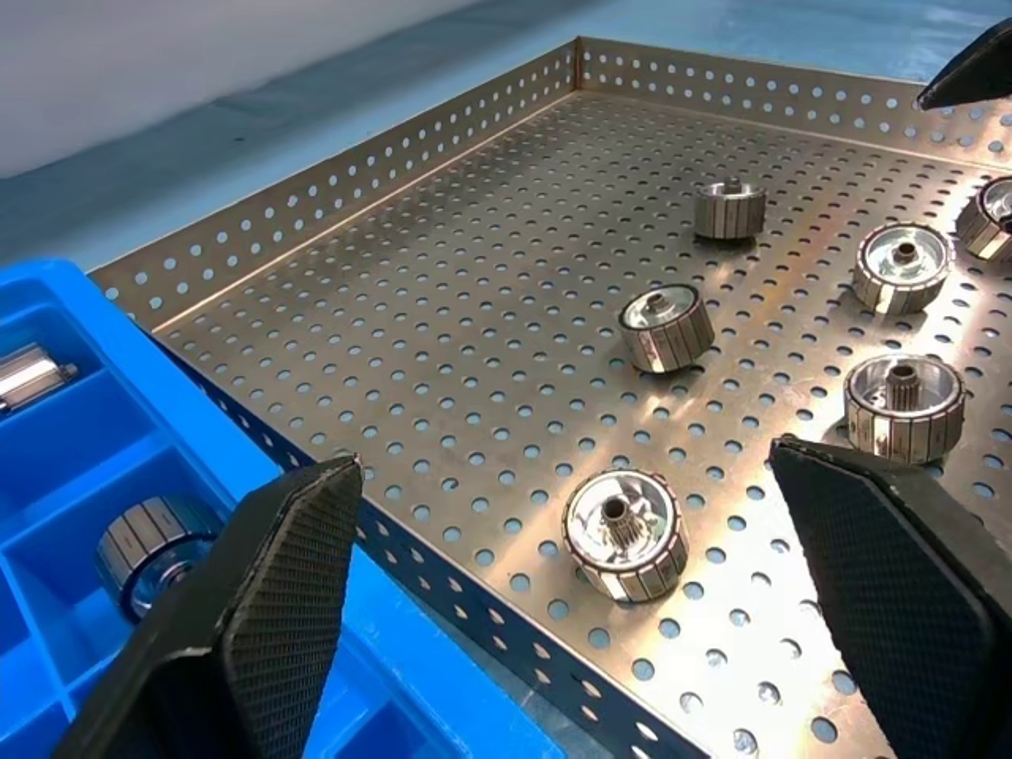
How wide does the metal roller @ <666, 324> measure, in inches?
Around 1.5 in

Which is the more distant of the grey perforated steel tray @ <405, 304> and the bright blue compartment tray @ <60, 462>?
The grey perforated steel tray

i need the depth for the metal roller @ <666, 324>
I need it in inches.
Around 10.4 in

